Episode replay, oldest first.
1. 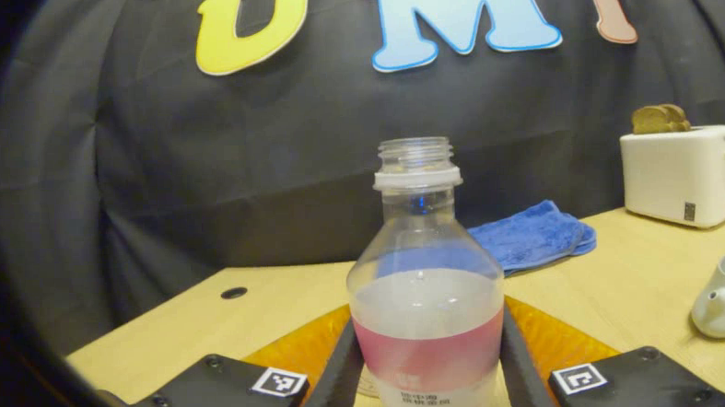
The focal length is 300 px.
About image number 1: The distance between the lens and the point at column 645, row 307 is 17.9 centimetres.
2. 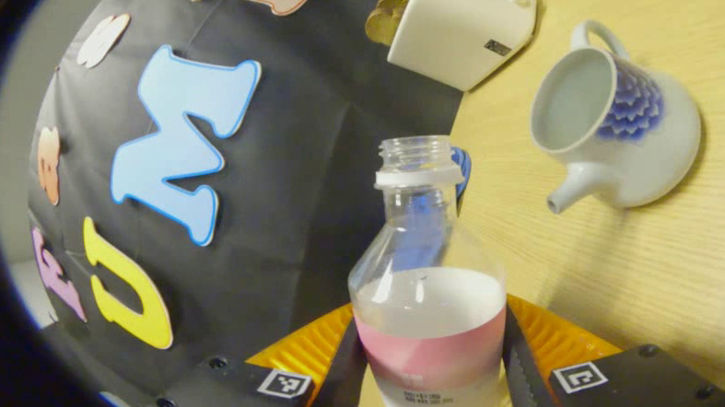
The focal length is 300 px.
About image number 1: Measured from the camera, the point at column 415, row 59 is 44.7 centimetres away.
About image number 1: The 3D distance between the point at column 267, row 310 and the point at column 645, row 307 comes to 50.4 centimetres.
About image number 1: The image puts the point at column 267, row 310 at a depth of 42.9 centimetres.
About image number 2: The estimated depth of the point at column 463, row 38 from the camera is 30.4 centimetres.
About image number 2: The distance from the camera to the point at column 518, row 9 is 24.6 centimetres.
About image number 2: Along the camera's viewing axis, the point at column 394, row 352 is 9.3 centimetres out.
